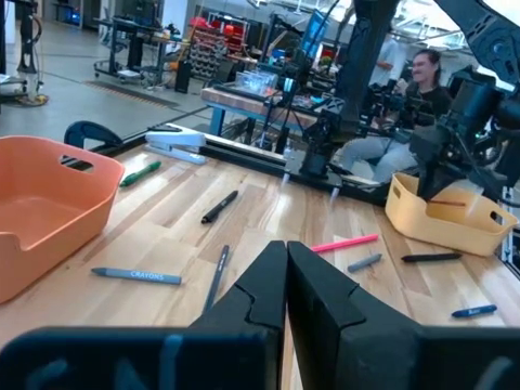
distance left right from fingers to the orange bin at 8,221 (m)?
left: 0.286 metres
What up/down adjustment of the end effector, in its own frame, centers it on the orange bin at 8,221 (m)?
down: 0.099 metres
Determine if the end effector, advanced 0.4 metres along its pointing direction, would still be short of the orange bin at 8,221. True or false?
false
